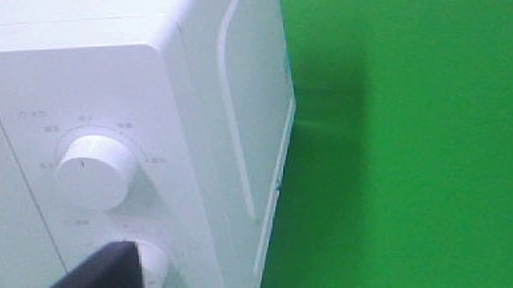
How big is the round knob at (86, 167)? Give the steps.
Actual size ≈ 3.5 cm
Edge pixels: (64, 156), (128, 188)
Apparent size = √((128 − 64)² + (188 − 156)²) = 72 px
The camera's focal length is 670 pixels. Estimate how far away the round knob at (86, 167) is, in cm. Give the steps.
Depth = focal length × actual size / apparent size = 670 × 3.5 / 72 = 32.6 cm
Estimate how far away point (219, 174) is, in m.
0.394
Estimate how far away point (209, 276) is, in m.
0.395
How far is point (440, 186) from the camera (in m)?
0.558
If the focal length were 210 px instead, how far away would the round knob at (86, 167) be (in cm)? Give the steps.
Depth = focal length × actual size / apparent size = 210 × 3.5 / 72 = 10.2 cm
